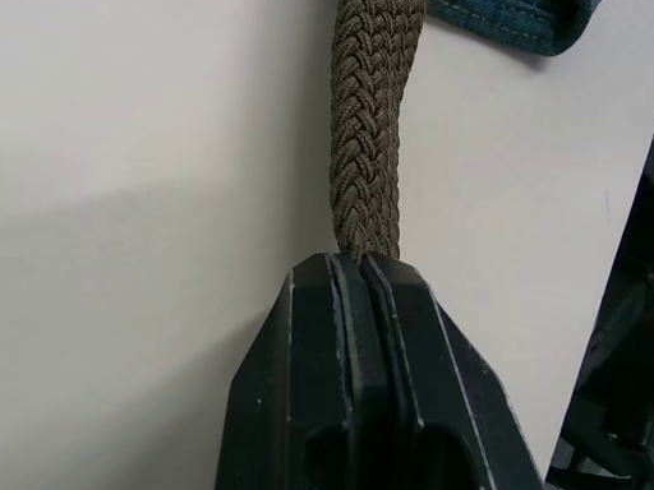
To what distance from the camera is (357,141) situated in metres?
0.097

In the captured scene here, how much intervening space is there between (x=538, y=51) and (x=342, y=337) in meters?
0.148

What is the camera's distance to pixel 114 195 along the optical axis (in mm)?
104

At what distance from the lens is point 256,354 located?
6.7 centimetres

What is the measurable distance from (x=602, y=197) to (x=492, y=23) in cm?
8.3

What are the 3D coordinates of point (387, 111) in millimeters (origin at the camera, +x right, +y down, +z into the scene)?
(12, -27, 101)

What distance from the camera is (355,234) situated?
0.310 ft

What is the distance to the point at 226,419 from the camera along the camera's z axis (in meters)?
0.059

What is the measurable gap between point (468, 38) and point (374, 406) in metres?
0.146

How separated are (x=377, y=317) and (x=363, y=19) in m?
0.065

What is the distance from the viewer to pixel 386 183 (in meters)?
0.099

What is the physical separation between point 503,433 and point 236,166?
0.081 meters

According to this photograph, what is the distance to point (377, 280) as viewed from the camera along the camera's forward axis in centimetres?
7.5

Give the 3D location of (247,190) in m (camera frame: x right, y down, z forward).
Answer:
(-0.018, -0.012, 0.115)

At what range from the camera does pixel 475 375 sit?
6.3 cm

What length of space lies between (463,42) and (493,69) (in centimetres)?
1.5

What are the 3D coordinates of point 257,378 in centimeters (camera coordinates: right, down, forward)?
(-0.9, 1.7, 6.3)

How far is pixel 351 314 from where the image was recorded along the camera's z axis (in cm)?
7.0
